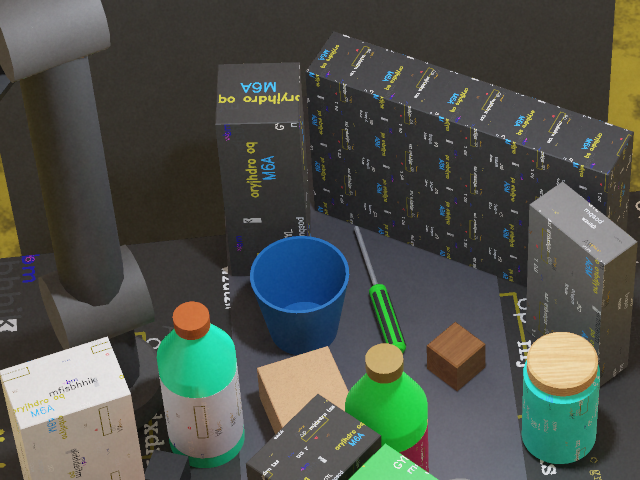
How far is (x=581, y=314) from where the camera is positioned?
2196 mm

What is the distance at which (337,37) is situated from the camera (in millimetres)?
2276

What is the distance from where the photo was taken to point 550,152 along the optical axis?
2178 millimetres

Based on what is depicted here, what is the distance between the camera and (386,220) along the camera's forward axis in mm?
2354

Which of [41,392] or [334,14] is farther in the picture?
[334,14]

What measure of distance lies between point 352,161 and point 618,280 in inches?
11.53

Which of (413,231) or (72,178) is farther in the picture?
(413,231)

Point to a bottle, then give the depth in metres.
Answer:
[200,389], 2.128 metres

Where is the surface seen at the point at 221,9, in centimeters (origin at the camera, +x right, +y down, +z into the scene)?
(-9.9, -23.1, 257.5)

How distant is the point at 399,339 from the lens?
2274mm

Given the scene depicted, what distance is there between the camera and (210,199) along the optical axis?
2.794 metres

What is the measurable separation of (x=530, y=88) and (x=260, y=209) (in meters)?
0.530

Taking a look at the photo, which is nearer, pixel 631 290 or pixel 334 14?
pixel 631 290

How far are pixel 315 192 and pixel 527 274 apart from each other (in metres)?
0.243

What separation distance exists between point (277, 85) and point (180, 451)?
0.326 metres

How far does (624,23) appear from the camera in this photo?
137.37 inches

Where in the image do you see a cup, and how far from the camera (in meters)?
(300,291), 2.314 meters

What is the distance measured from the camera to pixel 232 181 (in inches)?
88.51

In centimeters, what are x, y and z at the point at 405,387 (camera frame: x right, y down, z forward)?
(6.8, 11.7, 204.3)
